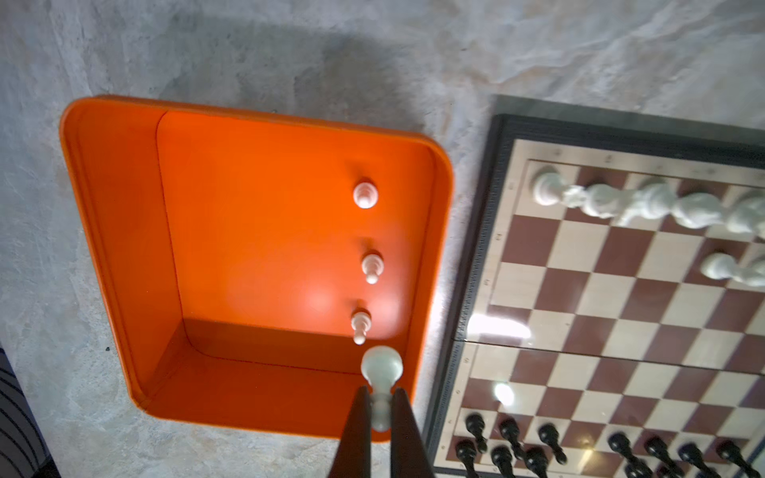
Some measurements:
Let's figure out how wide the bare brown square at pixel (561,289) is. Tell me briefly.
Around 29 millimetres across.
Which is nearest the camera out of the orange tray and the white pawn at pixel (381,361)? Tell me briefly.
The nearer one is the white pawn.
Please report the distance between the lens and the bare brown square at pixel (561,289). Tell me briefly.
It's roughly 185 millimetres from the lens.
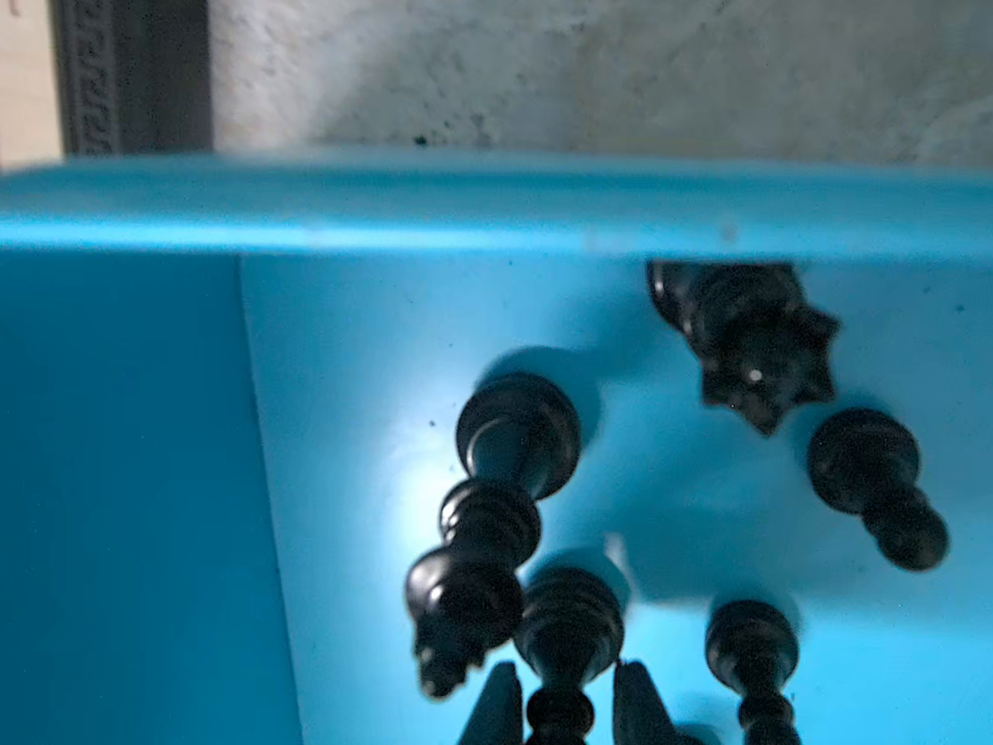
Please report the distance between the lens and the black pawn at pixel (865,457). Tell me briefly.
It's roughly 86 millimetres from the lens.
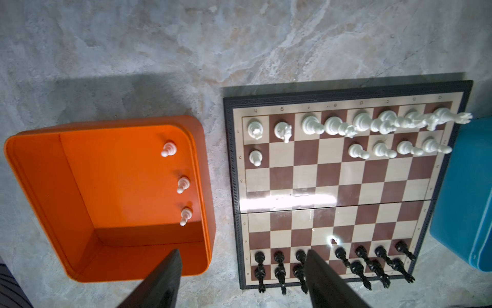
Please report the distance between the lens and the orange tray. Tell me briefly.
It's roughly 238 millimetres from the lens.
